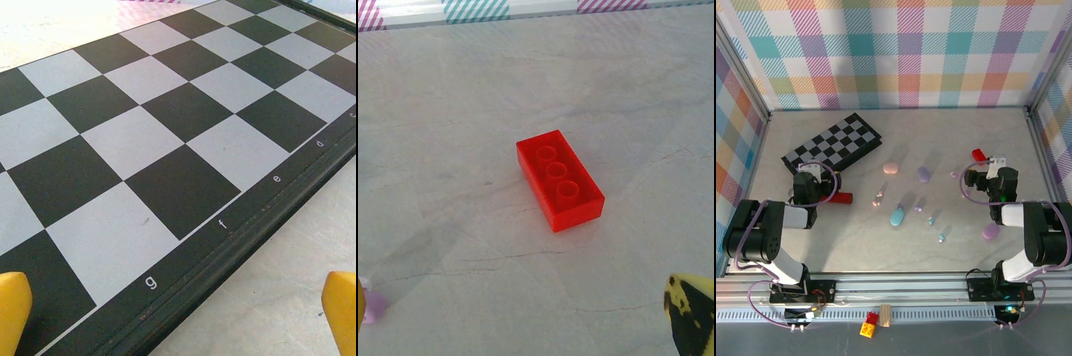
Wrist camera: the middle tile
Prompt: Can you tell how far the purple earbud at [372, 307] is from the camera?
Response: ~14.9 cm

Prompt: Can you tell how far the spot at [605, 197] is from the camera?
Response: ~20.4 cm

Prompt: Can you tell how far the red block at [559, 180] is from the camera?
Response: ~18.3 cm

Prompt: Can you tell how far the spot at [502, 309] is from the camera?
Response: ~16.0 cm

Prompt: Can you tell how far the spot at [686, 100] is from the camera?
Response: ~26.4 cm

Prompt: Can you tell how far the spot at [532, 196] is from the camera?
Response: ~20.6 cm

